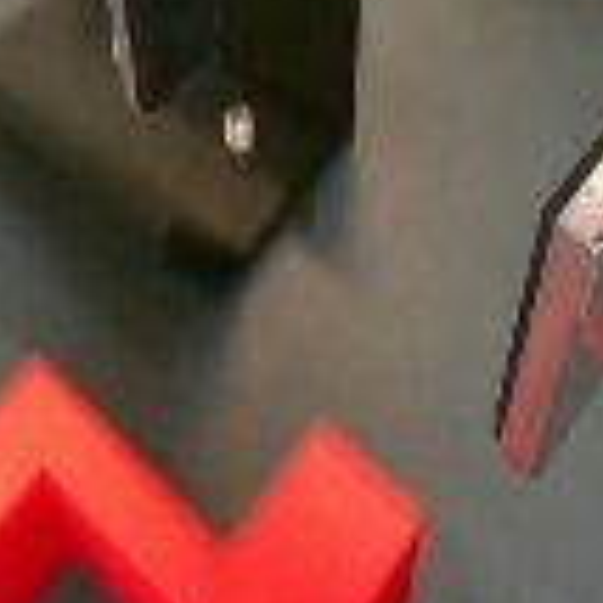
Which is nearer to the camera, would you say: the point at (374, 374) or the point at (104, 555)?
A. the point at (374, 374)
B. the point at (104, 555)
B. the point at (104, 555)

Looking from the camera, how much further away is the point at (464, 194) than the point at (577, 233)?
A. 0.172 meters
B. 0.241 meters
A. 0.172 meters

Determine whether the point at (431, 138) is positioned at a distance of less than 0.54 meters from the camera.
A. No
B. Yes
B. Yes

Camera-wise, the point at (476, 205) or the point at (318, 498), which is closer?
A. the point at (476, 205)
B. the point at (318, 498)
B. the point at (318, 498)

